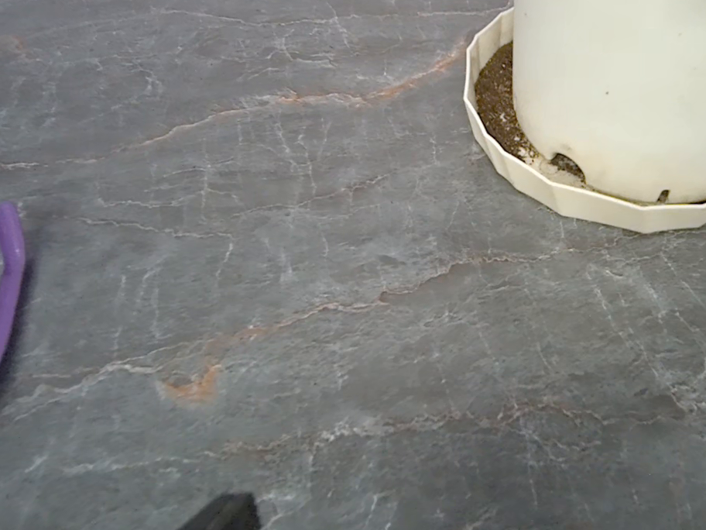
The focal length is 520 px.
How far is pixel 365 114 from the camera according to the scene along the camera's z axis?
0.273 m

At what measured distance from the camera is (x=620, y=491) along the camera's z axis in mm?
151

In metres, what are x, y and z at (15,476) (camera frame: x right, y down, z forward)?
(-0.098, 0.060, 0.198)

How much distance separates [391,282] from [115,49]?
0.735ft

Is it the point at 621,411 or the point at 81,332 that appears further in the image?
the point at 81,332

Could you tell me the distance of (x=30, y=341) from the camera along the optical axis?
22.7 cm

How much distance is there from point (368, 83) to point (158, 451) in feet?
0.618

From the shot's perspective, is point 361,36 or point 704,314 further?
point 361,36

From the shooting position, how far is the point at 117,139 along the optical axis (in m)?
0.289

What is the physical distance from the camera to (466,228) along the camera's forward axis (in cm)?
22.0

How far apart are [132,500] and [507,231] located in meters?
0.154

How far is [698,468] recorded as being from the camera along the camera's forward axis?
149 millimetres

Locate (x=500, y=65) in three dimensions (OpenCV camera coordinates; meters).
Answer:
(0.080, -0.101, 0.266)

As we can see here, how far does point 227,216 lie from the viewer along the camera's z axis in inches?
9.74

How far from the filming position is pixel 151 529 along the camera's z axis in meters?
0.179

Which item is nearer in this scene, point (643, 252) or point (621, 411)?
point (621, 411)

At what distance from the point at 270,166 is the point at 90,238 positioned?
75mm

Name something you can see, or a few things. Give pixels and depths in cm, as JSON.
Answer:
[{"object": "potted plant", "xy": [657, 7], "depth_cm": 14.0}]
